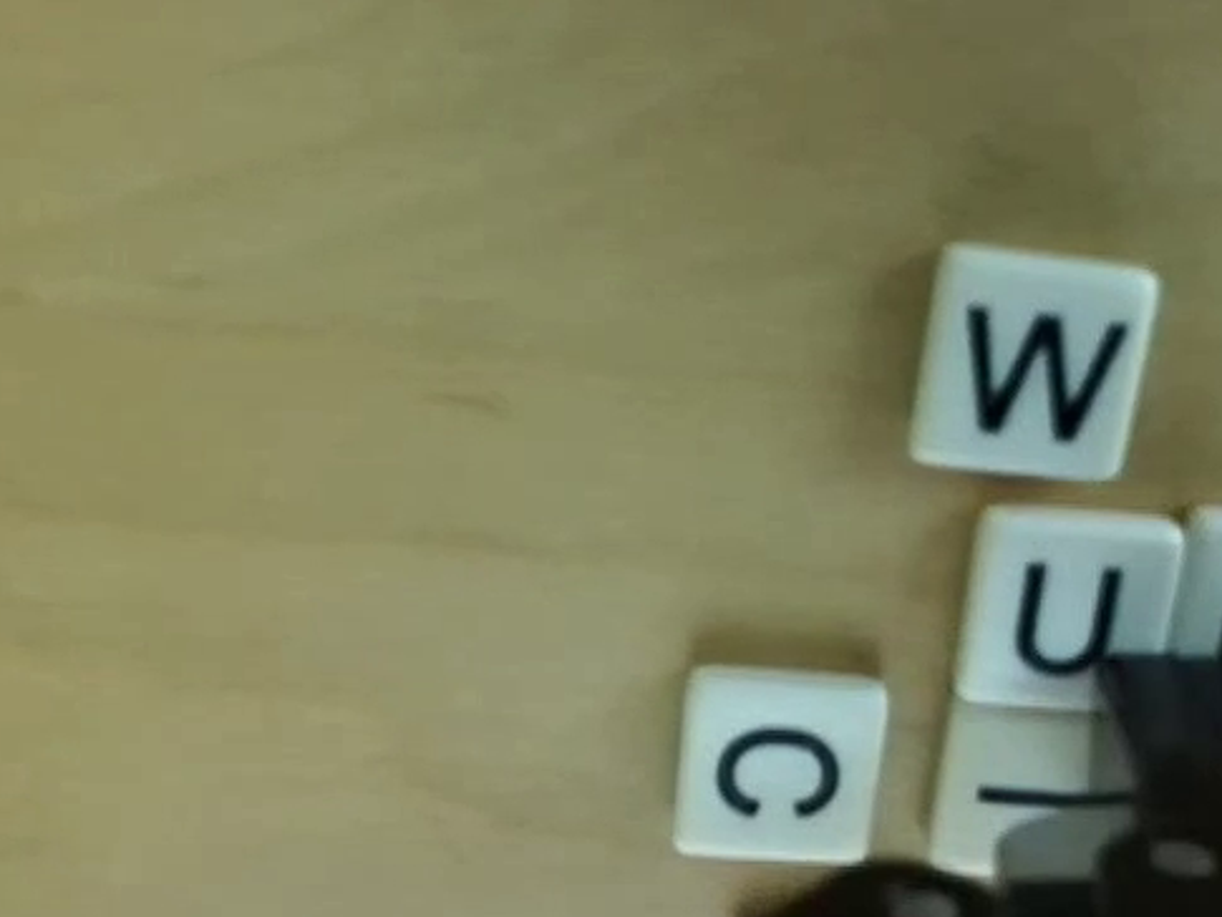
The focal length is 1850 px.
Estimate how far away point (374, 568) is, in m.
0.163
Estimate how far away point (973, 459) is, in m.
0.159
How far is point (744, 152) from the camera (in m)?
0.150
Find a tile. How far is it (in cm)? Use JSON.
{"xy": [1041, 318], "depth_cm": 15.3}
